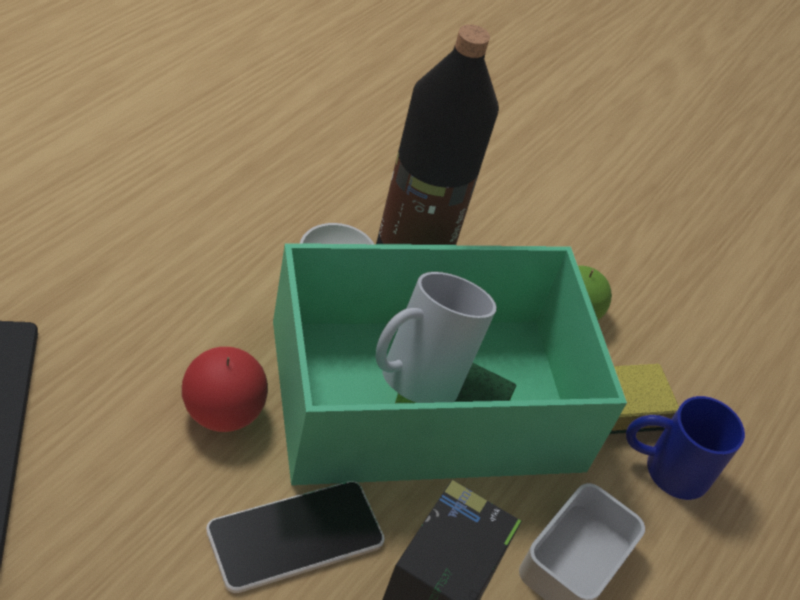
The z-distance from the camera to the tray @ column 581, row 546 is 102.7 centimeters.
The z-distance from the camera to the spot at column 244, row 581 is 93.5 centimeters.
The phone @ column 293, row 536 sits 97.2 centimeters from the camera.
